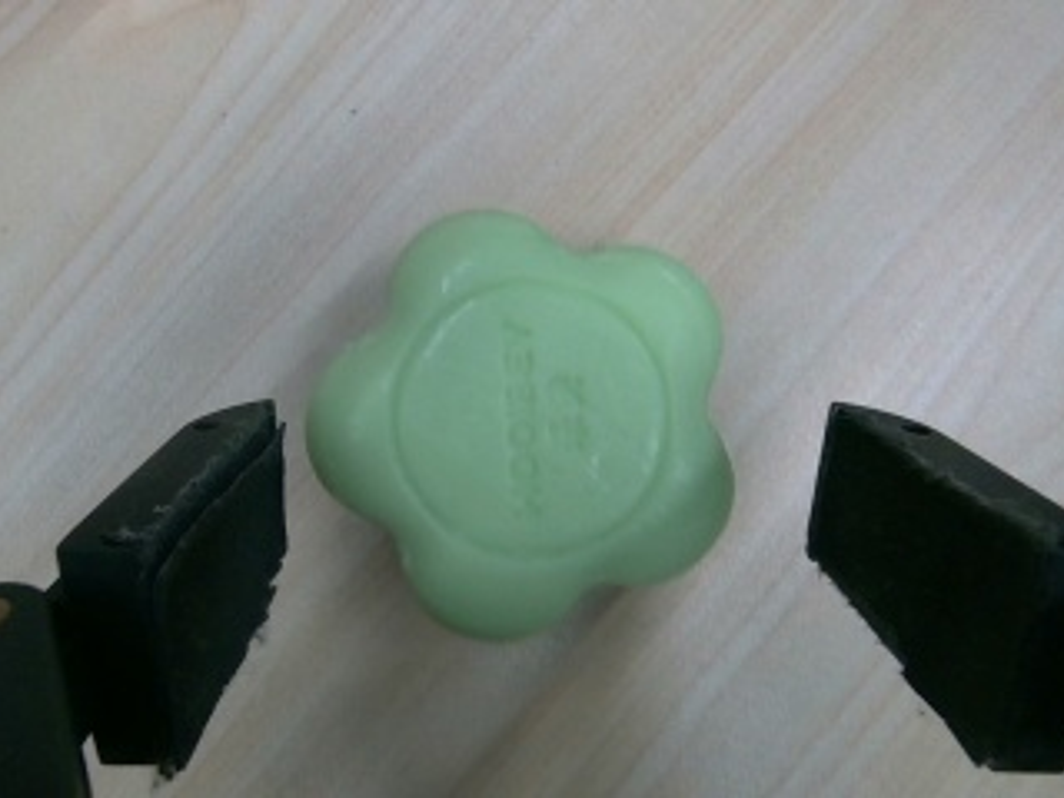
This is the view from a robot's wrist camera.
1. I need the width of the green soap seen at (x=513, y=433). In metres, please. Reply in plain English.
The green soap seen at (x=513, y=433) is approximately 0.057 m in width.
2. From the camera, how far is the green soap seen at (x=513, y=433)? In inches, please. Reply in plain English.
The distance from the camera to the green soap seen at (x=513, y=433) is 3.9 in.
